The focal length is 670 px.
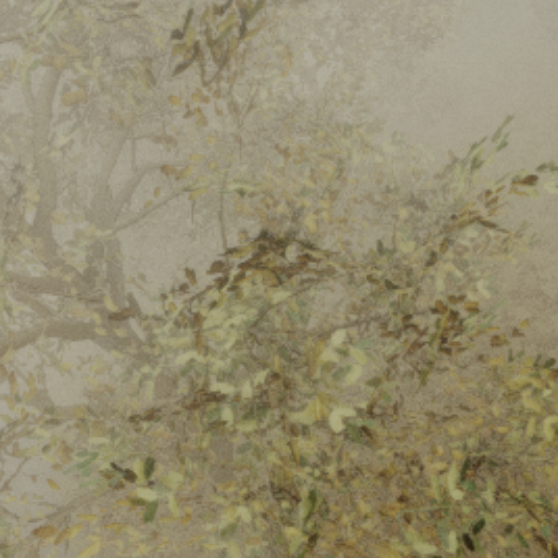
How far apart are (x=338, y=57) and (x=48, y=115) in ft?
26.8

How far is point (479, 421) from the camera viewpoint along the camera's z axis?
20.7ft

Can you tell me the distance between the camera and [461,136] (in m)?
23.8

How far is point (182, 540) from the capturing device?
14734 mm

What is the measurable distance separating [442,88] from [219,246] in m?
13.1

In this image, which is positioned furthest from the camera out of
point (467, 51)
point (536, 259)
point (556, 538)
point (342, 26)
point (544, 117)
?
point (467, 51)

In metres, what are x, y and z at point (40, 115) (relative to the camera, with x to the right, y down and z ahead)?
(-3.39, -2.31, 9.89)

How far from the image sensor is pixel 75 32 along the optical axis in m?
9.93

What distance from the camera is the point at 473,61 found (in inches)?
1117

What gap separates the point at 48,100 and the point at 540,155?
15.7 meters

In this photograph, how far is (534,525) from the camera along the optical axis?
7484mm

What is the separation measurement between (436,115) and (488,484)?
2057cm

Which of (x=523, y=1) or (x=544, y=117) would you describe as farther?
(x=523, y=1)

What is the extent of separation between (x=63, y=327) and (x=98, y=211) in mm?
2303

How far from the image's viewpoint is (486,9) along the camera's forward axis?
3052cm

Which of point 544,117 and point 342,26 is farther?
point 544,117

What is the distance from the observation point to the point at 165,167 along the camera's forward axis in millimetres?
5547

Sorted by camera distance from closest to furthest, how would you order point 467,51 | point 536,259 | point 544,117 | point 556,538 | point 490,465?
1. point 490,465
2. point 556,538
3. point 536,259
4. point 544,117
5. point 467,51

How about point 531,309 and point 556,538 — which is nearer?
point 556,538

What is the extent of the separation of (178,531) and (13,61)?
1135 cm

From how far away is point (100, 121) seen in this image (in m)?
12.5

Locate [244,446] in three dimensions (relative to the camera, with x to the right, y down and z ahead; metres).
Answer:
(-0.32, 1.66, 6.48)

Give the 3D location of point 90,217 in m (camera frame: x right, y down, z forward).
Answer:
(-2.89, -0.92, 10.54)
